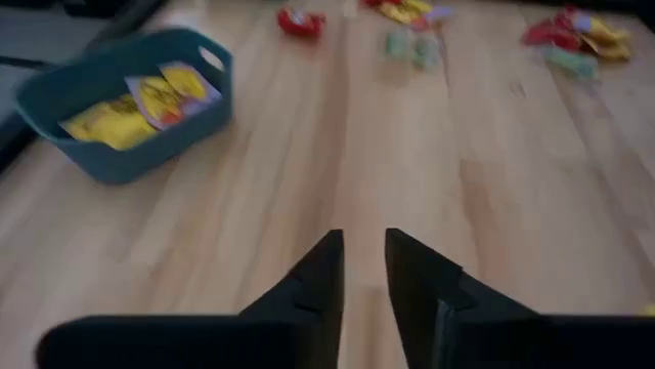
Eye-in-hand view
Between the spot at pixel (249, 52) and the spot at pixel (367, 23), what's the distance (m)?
I'd say 0.178 metres.
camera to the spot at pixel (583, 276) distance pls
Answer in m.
About 0.246 metres from the camera.
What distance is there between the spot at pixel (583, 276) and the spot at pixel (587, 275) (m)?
roughly 0.004 metres
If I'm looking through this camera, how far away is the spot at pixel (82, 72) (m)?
The depth is 0.284 metres.
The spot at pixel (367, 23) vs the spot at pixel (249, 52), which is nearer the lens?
Closer: the spot at pixel (249, 52)
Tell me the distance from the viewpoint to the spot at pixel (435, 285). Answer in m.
Roughly 0.067 metres from the viewpoint.
